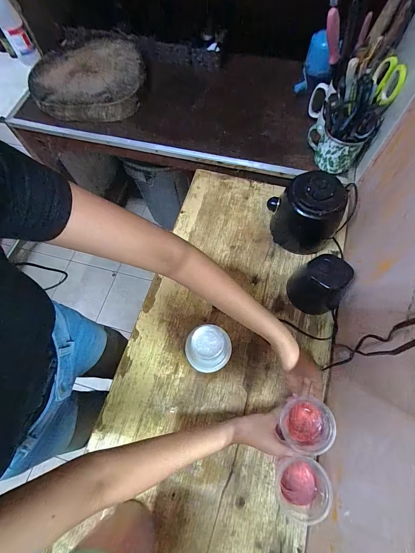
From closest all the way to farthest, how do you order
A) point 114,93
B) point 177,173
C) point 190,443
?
1. point 190,443
2. point 114,93
3. point 177,173

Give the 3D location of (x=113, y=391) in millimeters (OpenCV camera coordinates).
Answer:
(-203, 249, 582)

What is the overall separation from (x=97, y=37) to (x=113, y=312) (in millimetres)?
1092

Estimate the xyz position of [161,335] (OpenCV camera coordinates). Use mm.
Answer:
(-107, 136, 622)

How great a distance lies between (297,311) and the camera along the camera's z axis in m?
0.635

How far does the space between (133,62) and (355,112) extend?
679 millimetres

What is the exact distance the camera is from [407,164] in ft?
1.593

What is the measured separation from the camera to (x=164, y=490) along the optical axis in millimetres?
514

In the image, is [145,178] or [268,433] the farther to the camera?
[145,178]

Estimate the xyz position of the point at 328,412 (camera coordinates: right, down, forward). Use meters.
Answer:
(0.210, 0.237, 0.470)

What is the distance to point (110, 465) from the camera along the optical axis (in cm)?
36.2

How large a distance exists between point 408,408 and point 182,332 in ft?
1.398

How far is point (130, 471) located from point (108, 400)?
24.0cm

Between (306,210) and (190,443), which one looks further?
(306,210)

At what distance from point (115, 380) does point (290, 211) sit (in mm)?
575

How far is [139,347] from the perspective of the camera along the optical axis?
0.612 meters

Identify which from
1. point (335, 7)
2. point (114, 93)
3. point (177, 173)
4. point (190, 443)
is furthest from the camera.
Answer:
point (177, 173)

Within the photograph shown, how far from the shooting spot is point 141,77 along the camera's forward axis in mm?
822

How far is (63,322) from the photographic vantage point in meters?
0.527

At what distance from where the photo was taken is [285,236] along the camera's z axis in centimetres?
72.8

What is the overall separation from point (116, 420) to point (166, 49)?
1.053 m

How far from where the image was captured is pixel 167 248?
1.179 feet
